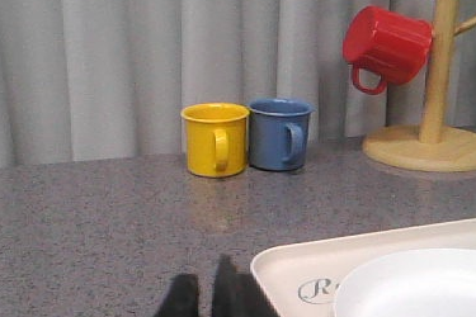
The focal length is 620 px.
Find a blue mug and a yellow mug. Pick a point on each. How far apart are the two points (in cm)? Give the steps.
Blue mug: at (279, 121), depth ≈ 68.5 cm
Yellow mug: at (213, 124), depth ≈ 66.5 cm
Gap across the image ≈ 7.3 cm
Depth gap = 68.5 − 66.5 = 2.0 cm
Total distance = √(gap across the image² + depth gap²) = √(7.3² + 2.0²) = 7.6 cm
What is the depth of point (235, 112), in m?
0.715
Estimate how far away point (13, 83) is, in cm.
72.1
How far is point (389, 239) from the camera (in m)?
0.525
